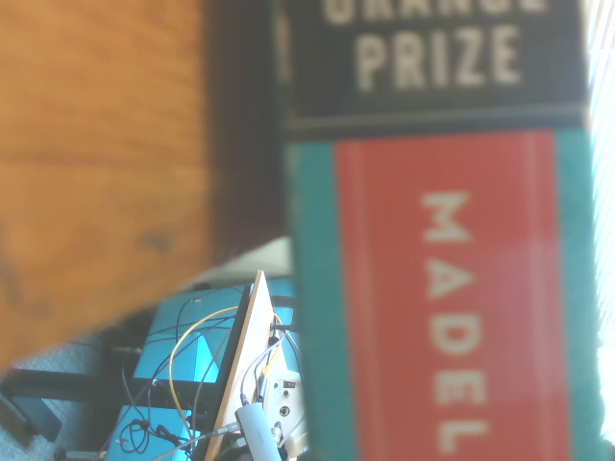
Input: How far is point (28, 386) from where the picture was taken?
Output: 58.1 inches.
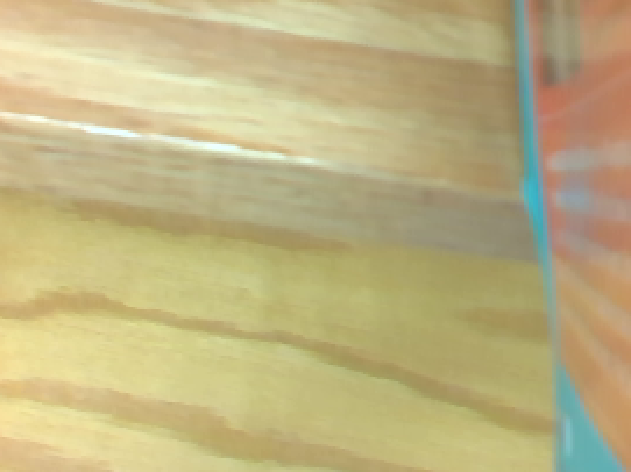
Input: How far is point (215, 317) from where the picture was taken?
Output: 19.7 inches.
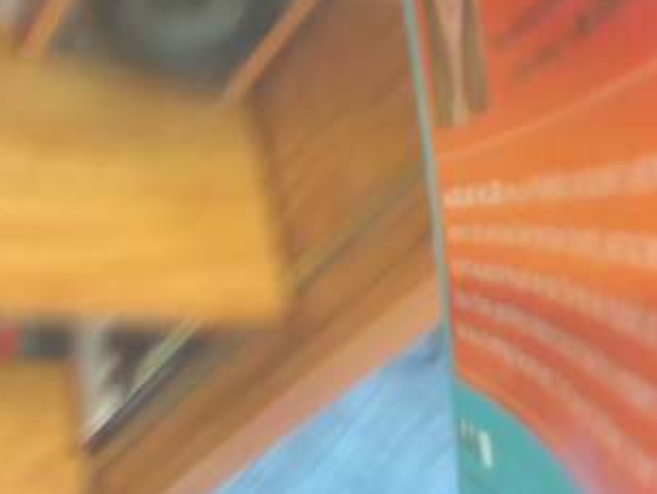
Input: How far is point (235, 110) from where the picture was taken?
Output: 33.2 inches.
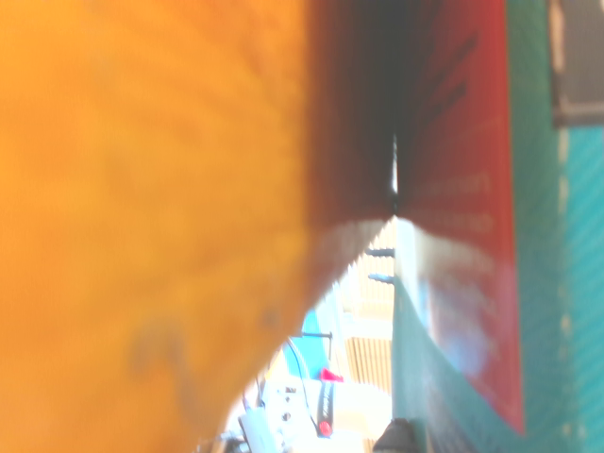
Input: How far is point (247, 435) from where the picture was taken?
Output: 37.6 inches.
